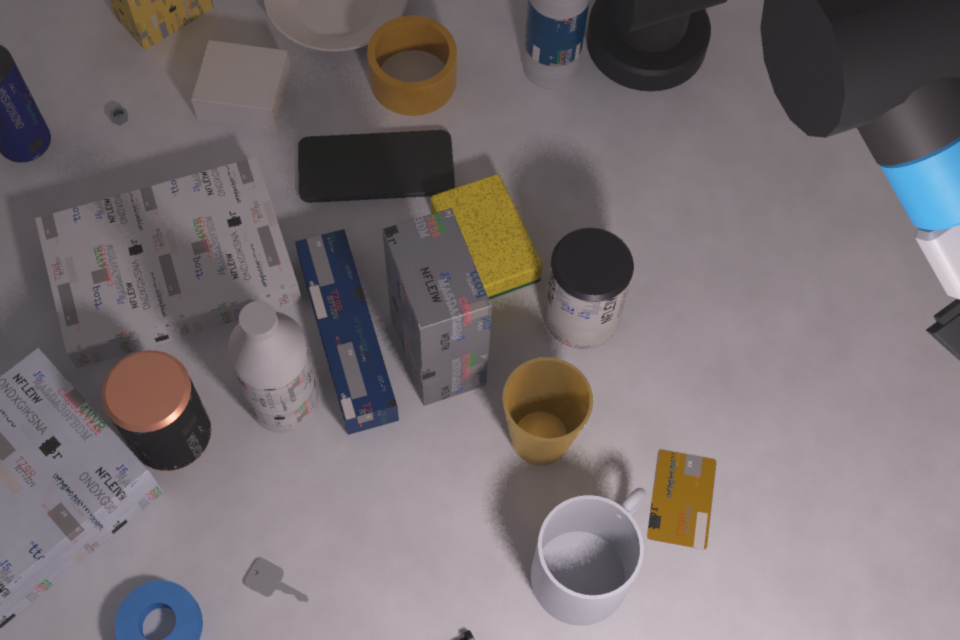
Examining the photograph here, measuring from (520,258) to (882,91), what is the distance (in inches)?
20.33

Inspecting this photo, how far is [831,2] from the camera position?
28.54 inches

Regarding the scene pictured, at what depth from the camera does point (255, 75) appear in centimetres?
128.6

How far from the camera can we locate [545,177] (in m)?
1.287

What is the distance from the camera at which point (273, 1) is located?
1.351 m

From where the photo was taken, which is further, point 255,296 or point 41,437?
point 255,296

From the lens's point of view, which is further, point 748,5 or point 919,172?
point 748,5

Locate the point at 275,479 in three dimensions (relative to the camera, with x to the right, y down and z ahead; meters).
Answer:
(-0.185, 0.144, 1.146)

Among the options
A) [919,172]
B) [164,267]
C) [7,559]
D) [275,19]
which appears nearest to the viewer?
[919,172]

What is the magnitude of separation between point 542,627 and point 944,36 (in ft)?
1.970

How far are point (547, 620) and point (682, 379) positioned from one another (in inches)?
10.33

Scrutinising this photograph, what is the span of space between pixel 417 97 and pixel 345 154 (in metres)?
0.093

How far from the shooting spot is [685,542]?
112.9cm

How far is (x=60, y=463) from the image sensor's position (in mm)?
1082

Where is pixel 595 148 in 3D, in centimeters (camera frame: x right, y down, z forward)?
(11.9, -17.6, 130.3)

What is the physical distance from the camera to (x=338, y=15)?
1.363 m

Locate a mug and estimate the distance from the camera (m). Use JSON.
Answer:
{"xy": [587, 557], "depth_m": 1.118}

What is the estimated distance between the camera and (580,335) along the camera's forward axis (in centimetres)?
117.6

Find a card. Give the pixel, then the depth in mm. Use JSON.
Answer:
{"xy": [682, 499], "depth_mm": 1145}
